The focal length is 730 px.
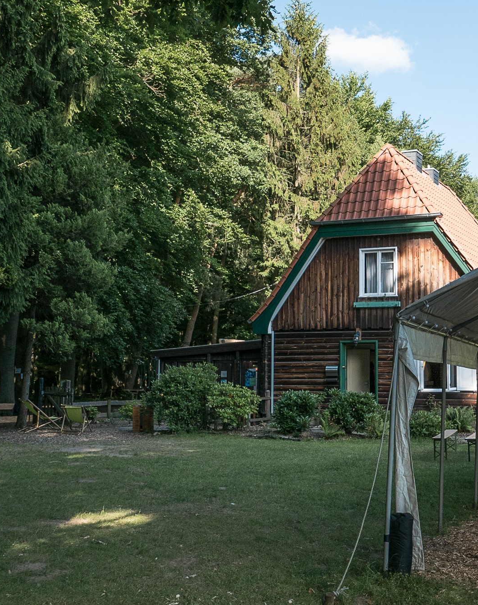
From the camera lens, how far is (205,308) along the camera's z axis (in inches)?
1649

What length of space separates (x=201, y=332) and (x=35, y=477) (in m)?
32.8

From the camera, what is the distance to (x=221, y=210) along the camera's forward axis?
118 ft

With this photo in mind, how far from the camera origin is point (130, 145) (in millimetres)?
30933

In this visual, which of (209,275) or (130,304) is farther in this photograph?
(209,275)

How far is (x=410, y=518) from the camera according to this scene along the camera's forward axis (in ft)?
21.9

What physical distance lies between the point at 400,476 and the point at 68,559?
10.8 ft

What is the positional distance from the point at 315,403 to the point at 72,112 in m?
12.3

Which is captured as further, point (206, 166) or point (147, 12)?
point (206, 166)

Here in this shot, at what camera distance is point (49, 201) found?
2277cm

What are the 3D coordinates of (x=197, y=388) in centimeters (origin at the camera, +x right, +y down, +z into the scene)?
(-113, 234, 1966)

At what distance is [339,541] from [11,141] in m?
16.5

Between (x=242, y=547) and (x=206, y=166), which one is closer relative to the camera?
(x=242, y=547)

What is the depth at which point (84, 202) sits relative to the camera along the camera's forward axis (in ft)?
75.0

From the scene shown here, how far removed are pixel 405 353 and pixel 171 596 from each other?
3.12 meters

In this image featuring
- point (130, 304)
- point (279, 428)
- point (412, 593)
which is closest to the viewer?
point (412, 593)

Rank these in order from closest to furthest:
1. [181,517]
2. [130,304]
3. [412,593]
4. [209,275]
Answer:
[412,593] → [181,517] → [130,304] → [209,275]

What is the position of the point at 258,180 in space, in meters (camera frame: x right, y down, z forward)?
(0.92, -5.86, 35.12)

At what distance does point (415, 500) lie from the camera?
6853 mm

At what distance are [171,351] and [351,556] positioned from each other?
70.1 feet

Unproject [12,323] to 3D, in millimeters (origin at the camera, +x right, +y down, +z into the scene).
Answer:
(-7099, 673, 22614)

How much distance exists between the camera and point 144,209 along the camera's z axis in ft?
96.4

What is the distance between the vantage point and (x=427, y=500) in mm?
10266
